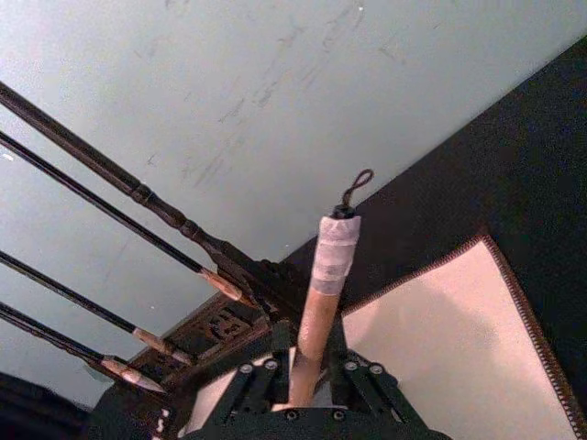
How much distance separates the camera from the pale tape wrap located at column 338, row 248? Report lengths in cm. Leave out the unit.
Answer:
13.9
What depth does the camera see pixel column 432, row 71 at? Report lengths in cm. Leave out the unit.
Answer:
33.6
How far off is pixel column 38, row 302 from whoever took this picture? Report lengths in cm. Leave out the unit.
Answer:
66.0
How much farther than pixel column 537, row 337 is pixel column 264, row 247 from the camera? Report lengths in cm. Leave out the unit.
Answer:
31.5
Distance from camera to pixel column 249, row 60 minus distance to pixel column 551, row 338: what is it? Report lengths in cm. Leave out the unit.
Answer:
16.2
is pixel column 38, row 100 closer than 100 cm to the camera
(Y/N)
Answer:
Y.
Find the real distance, not the image one, between pixel column 551, row 338 and the pale tape wrap located at column 338, row 248. Report lengths in cm. Leave out the unit.
Answer:
13.8
What is the Euclidean distance between pixel column 432, row 71 and pixel column 38, row 302? Report lengths in cm. Leave out the unit.
Answer:
74.0
